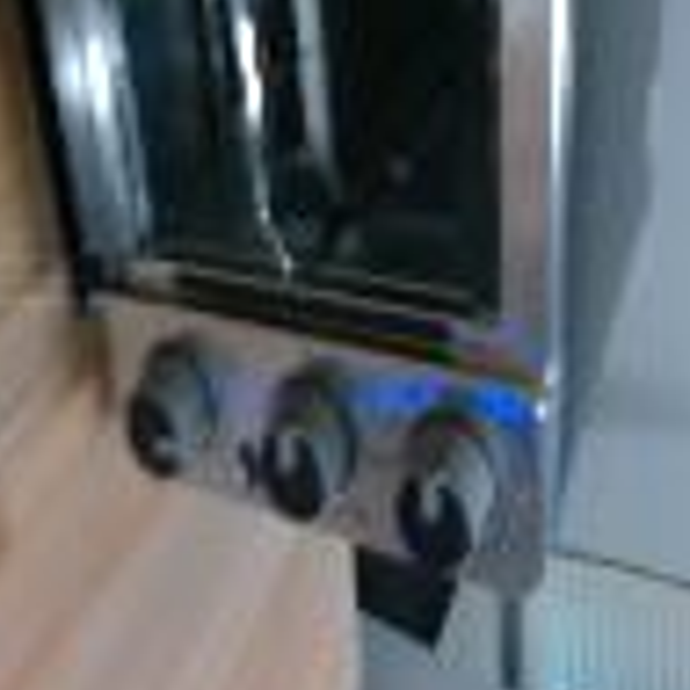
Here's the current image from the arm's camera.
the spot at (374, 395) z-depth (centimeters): 34.6
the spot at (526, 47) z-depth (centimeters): 28.2
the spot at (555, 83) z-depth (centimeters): 28.3
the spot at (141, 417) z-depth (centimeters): 37.4
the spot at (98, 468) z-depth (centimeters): 43.0
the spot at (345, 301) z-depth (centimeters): 34.8
